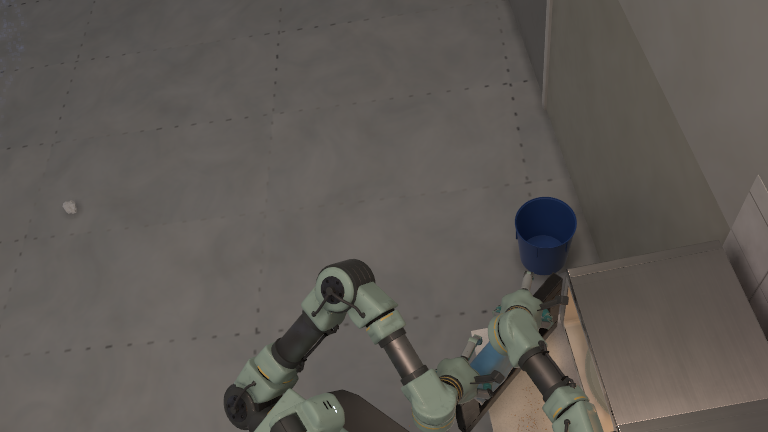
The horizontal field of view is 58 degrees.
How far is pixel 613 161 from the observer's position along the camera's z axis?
8.014ft

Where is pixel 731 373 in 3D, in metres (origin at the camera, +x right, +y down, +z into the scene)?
(0.714, 0.324, 1.437)

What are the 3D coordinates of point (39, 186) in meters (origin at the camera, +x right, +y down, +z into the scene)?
(-1.805, -0.155, 3.662)

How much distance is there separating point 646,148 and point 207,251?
2037mm

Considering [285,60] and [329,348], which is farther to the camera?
[285,60]

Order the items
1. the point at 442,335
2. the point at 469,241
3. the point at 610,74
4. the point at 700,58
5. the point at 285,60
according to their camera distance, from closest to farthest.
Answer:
1. the point at 700,58
2. the point at 610,74
3. the point at 442,335
4. the point at 469,241
5. the point at 285,60

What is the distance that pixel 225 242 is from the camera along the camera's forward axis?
3.284 meters

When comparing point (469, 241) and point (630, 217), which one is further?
point (469, 241)

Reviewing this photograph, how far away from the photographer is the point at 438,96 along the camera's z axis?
11.694 ft

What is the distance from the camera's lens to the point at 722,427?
4.540ft

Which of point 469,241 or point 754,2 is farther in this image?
point 469,241

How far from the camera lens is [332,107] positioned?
11.935 feet

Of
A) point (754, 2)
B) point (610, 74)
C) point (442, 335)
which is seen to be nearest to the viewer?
point (754, 2)

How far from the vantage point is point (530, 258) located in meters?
2.840

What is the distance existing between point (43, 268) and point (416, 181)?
1844 millimetres

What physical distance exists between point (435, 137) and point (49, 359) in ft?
6.685

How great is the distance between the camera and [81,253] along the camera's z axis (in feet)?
11.095

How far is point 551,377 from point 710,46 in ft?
2.730

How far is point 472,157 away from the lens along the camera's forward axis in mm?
3324

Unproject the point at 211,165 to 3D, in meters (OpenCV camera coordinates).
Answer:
(-0.877, -0.257, 3.554)

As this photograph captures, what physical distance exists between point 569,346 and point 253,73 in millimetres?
2653

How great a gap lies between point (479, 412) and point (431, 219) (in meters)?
1.553

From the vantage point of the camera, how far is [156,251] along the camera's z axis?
10.886ft
